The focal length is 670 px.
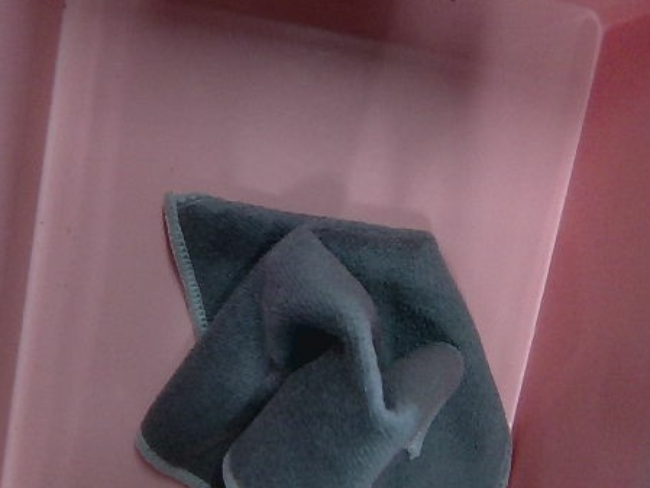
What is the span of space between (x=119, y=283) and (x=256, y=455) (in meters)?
0.10

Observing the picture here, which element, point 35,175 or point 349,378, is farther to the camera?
point 35,175

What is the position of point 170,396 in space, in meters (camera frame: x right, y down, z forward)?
(-0.064, 0.063, 0.275)

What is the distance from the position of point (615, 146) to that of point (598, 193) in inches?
0.77

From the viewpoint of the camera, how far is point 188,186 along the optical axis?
281mm

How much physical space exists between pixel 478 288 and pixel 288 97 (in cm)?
11.9

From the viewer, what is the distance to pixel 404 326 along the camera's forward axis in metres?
0.29

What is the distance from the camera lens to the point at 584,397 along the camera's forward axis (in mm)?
264

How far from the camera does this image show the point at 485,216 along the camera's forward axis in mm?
297

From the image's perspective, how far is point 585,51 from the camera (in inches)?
11.46

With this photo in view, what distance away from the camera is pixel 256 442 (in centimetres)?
24.0

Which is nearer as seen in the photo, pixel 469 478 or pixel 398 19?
pixel 398 19

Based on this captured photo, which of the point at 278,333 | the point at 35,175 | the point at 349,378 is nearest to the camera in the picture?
the point at 349,378

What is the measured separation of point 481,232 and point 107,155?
0.16 m

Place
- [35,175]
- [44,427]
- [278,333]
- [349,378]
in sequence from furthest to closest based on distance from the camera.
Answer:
[44,427], [35,175], [278,333], [349,378]

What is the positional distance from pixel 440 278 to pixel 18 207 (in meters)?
0.17

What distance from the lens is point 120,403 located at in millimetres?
290

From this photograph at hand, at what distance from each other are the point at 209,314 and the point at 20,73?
11.9cm

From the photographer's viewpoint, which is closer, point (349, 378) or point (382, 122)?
point (349, 378)

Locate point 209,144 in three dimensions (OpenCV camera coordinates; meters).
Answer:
(-0.049, -0.042, 0.279)

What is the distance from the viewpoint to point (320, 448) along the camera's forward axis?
219 millimetres

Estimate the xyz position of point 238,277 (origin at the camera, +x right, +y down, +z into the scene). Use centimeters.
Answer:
(-3.6, 1.4, 27.8)

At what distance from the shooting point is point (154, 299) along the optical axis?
0.29 meters
